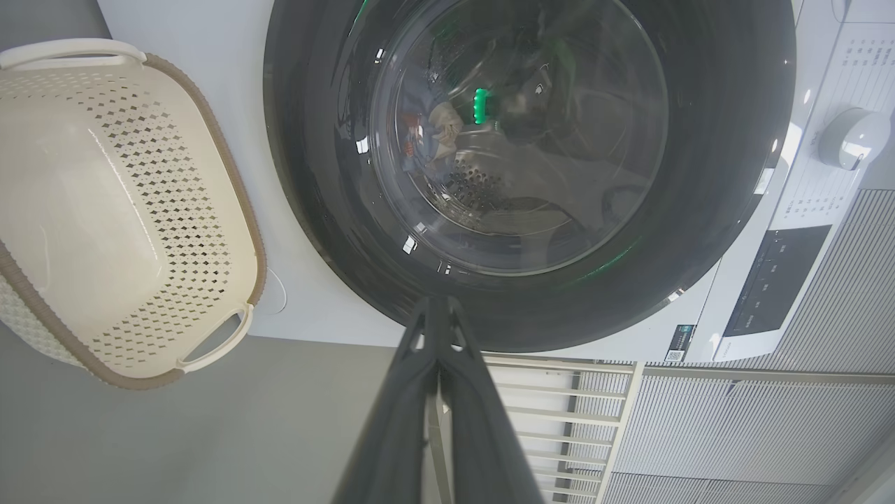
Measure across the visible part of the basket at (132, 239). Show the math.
Physical span ≈ 29.7 cm
Edges: (132, 47), (132, 388)
Span in the image = 388 − 47 = 341 px
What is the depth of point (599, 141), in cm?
32.6
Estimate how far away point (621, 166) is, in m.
0.325
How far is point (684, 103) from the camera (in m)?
0.281
